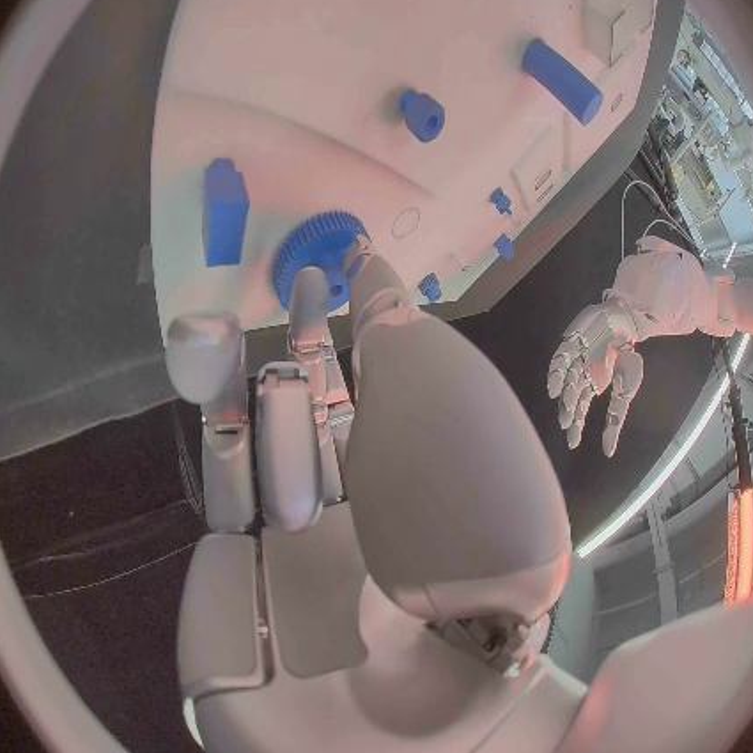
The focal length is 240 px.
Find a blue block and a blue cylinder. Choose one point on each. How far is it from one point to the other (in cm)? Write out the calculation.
Blue block: at (225, 197), depth: about 5.8 cm
Blue cylinder: at (424, 116), depth: about 6.8 cm
Gap across the image: about 6.8 cm
Depth gap = 6.8 - 5.8 = 1.0 cm
Total distance = sqrt(gap across the image^2 + depth gap^2) = sqrt(6.8^2 + 1.0^2) = 6.9 cm
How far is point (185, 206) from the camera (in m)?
0.065
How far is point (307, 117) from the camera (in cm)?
6.4
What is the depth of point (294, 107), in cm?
5.8
